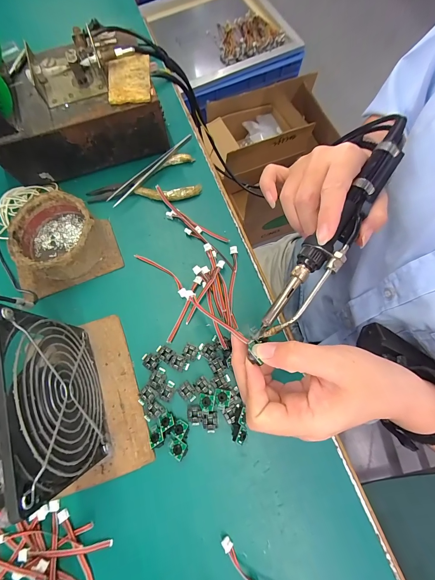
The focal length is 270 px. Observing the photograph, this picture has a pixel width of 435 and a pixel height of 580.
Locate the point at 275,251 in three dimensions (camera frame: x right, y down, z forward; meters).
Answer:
(0.106, -0.071, 0.501)

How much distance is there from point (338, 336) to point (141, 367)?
0.821 feet

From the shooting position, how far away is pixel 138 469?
0.248m

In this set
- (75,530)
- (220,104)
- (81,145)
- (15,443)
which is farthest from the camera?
(220,104)

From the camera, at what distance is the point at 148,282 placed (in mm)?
298

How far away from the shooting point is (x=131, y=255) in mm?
304

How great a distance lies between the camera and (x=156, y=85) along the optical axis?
0.378 meters

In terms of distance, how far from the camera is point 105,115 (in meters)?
0.276

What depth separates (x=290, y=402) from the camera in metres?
0.178

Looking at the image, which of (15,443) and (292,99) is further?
(292,99)

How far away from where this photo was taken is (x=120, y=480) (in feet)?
0.804

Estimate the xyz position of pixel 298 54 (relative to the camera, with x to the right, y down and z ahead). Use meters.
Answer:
(0.274, -0.798, 0.930)

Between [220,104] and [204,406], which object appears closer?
[204,406]

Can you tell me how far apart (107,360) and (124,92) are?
0.269 meters

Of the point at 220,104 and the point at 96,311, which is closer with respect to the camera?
the point at 96,311

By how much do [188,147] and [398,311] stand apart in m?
0.297

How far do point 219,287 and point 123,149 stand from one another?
19.7 cm

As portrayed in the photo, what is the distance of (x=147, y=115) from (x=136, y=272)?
6.54 inches

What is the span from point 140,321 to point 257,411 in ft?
0.523

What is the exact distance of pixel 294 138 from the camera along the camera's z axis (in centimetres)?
79.3

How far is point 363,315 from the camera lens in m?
0.283

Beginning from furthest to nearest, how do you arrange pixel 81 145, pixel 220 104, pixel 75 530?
1. pixel 220 104
2. pixel 81 145
3. pixel 75 530

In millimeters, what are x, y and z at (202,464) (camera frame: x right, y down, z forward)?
(-13, 158, 249)
